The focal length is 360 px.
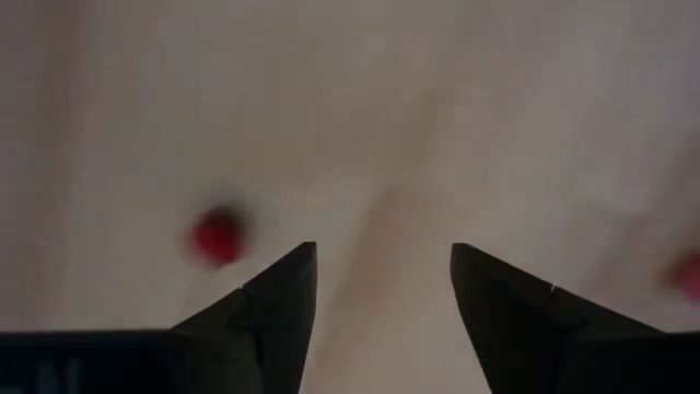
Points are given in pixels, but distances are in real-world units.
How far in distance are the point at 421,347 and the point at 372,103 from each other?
0.420ft

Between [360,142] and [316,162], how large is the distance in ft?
0.061

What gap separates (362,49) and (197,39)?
0.181 feet

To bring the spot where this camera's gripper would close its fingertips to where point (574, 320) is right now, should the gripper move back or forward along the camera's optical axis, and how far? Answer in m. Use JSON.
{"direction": "back", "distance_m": 0.049}

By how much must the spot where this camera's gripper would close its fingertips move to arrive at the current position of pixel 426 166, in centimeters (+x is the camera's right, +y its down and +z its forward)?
(2.0, -3.3, 3.6)

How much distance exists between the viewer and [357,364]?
0.182 m

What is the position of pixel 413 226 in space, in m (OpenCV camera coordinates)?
(0.027, 0.011, 0.155)

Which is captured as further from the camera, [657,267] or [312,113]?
[657,267]

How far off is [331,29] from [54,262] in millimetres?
137

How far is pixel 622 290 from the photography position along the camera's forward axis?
0.194 meters

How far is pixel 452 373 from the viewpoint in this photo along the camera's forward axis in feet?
0.644

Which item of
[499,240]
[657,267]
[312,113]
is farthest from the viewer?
[657,267]

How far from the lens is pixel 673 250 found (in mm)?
188

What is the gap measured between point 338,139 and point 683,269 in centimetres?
19.9

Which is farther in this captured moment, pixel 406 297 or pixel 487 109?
pixel 406 297

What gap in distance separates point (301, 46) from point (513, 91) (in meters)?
0.084

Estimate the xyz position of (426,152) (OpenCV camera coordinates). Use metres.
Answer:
(0.030, -0.019, 0.143)

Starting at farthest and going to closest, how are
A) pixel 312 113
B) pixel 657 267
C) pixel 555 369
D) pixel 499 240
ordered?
pixel 657 267, pixel 499 240, pixel 312 113, pixel 555 369

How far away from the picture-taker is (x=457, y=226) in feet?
0.522

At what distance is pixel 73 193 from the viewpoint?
0.127m

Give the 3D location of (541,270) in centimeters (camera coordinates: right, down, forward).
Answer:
(9.6, 3.6, 17.8)

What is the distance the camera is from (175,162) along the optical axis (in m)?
0.129

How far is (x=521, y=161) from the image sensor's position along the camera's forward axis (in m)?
0.152

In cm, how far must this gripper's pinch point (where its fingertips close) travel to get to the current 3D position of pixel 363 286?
5.8

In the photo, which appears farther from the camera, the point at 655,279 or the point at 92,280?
the point at 655,279

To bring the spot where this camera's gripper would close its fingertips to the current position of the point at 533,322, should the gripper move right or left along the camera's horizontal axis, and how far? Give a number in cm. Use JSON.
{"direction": "right", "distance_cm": 2.4}

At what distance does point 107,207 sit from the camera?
131mm
